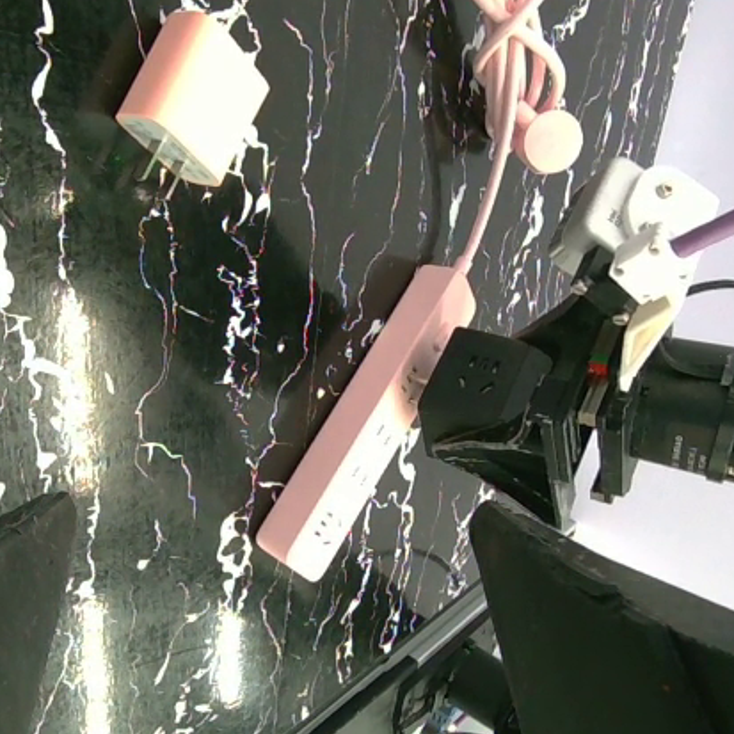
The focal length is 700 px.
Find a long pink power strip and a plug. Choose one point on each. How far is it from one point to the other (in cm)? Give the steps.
Long pink power strip: at (329, 486), depth ~ 37.9 cm
Plug: at (199, 89), depth ~ 23.7 cm
Offset in the image plane ~ 15.9 cm
Depth offset = 37.9 - 23.7 = 14.2 cm
Straight-line distance = sqrt(offset in the image plane**2 + depth offset**2) = sqrt(15.9**2 + 14.2**2) = 21.3 cm
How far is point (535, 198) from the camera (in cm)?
52.0
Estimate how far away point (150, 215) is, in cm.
27.1
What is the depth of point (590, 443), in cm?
32.5
